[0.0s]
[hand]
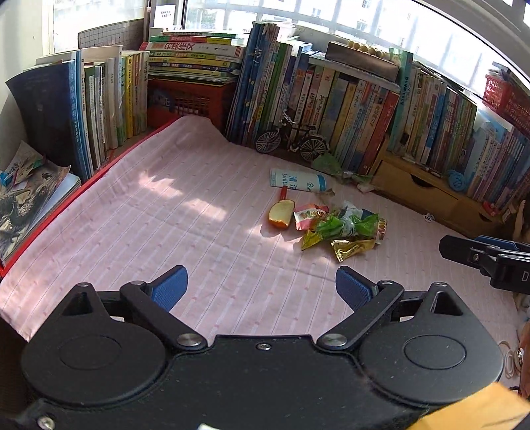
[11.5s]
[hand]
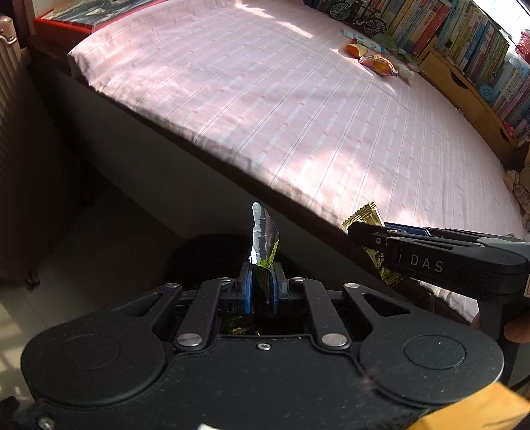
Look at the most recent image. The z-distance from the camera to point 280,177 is 24.5 centimetres.
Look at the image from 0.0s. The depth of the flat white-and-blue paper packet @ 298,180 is 50.7 centimetres.
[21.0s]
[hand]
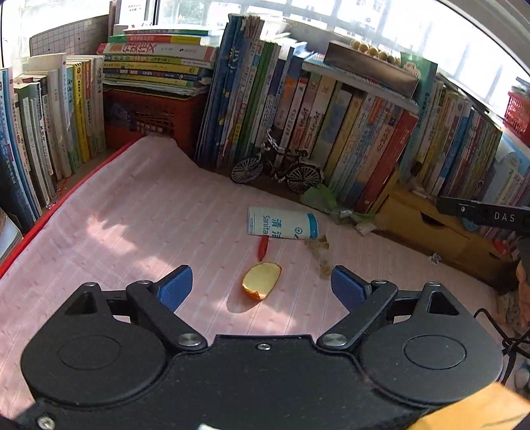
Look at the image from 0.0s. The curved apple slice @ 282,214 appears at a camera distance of 42.2 centimetres.
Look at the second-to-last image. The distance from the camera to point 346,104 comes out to 32.6 centimetres.
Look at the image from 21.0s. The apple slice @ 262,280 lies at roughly 31.9 centimetres from the camera.
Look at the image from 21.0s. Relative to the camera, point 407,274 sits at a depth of 39.3 centimetres.
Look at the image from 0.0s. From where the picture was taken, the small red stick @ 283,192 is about 47.3 centimetres away.
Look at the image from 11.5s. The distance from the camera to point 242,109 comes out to 27.0 centimetres.
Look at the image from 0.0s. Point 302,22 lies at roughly 61.1 centimetres from the camera.
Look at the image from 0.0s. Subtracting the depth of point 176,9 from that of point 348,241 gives -19.2 centimetres.
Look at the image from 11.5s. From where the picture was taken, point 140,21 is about 25.5 centimetres away.
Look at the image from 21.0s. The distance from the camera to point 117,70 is 37.5 centimetres.
